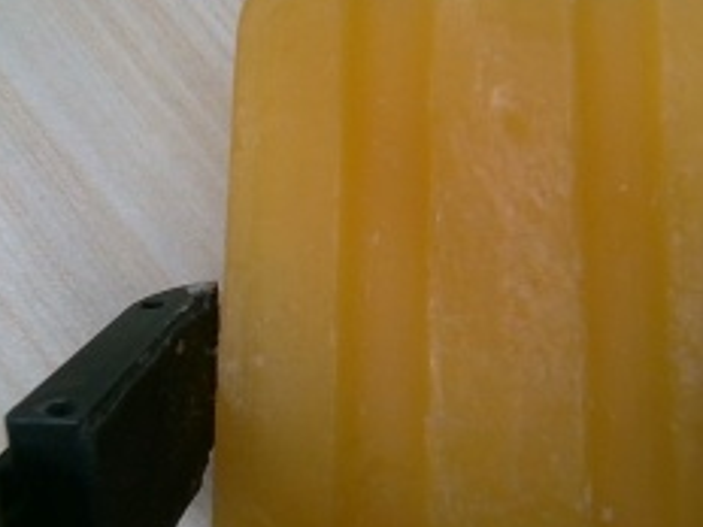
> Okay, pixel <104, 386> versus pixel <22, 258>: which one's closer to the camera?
pixel <104, 386>
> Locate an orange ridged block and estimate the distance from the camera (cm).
<495, 283>, 7.2 cm
